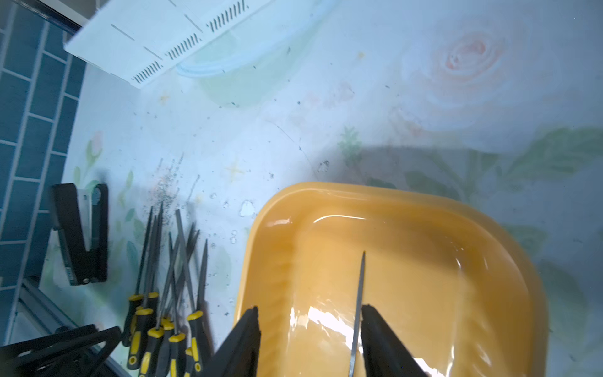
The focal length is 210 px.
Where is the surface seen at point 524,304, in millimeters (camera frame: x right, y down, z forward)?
(104, 48, 100)

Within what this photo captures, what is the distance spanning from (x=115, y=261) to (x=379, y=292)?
401 mm

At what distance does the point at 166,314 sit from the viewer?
0.271 m

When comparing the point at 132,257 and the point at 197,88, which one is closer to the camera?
the point at 197,88

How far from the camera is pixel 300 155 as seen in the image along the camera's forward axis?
0.735ft

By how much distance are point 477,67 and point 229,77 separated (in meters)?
0.263

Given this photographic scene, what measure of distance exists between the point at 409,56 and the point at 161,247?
36.5cm

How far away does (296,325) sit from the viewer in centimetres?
20.3

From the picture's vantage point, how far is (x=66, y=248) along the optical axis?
313 millimetres

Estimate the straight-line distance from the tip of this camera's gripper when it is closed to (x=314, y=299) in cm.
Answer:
11.0

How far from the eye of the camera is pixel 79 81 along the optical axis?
492mm

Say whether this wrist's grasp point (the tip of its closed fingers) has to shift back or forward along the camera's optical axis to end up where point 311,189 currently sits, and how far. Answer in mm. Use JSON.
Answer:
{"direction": "forward", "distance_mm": 53}

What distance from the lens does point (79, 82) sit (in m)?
0.492

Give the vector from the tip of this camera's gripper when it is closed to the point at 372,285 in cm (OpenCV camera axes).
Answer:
(5.6, 2.0, 8.3)

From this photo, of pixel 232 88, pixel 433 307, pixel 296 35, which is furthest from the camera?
pixel 232 88

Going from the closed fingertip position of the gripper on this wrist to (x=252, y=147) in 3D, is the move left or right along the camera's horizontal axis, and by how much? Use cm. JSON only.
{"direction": "left", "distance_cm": 6.1}

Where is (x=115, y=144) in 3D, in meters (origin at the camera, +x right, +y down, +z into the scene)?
(-0.331, -0.083, 0.371)

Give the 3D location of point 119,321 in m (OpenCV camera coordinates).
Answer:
(-0.278, 0.177, 0.318)

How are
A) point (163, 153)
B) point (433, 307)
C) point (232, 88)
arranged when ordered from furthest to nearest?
point (163, 153) → point (232, 88) → point (433, 307)

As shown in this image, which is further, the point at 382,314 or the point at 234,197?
the point at 234,197

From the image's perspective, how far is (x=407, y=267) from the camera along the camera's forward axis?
0.169 metres

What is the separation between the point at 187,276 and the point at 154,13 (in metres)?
0.297

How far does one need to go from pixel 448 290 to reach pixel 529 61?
169mm

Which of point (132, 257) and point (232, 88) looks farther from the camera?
point (132, 257)

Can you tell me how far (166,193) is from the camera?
0.304 m

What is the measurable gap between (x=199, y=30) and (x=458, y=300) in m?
0.388

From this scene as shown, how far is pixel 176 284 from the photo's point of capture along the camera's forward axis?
272mm
